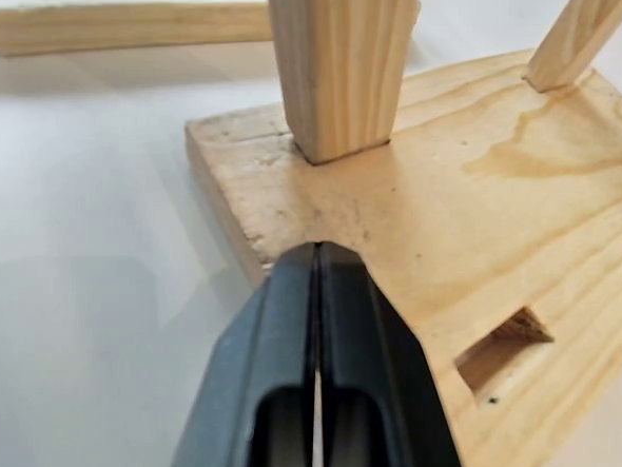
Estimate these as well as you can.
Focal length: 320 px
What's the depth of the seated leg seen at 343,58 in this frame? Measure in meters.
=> Looks like 0.097 meters.
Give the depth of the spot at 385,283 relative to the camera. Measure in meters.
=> Roughly 0.101 meters from the viewpoint.
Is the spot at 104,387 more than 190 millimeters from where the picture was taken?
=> No
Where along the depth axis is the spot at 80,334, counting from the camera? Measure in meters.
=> 0.098 meters, roughly.
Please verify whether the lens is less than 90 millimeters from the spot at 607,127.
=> No
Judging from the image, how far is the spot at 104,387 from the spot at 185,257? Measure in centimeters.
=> roughly 4.7 centimeters
